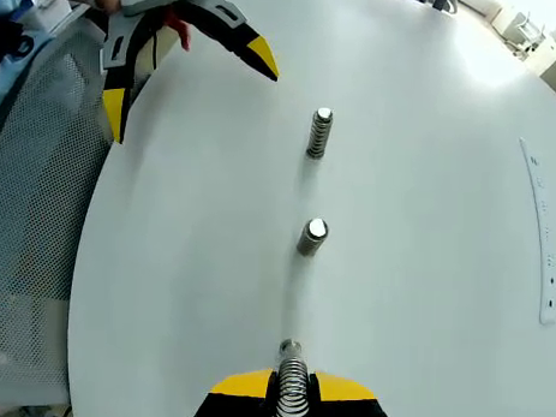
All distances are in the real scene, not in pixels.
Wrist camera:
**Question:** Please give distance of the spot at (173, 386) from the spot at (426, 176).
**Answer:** 31.7 cm

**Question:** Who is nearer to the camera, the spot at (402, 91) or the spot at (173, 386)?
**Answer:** The spot at (173, 386)

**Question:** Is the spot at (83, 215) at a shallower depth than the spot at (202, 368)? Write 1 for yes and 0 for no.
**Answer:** 0

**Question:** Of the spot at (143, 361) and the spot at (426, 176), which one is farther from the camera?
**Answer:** The spot at (426, 176)

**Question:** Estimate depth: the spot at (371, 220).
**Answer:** 21.5 cm

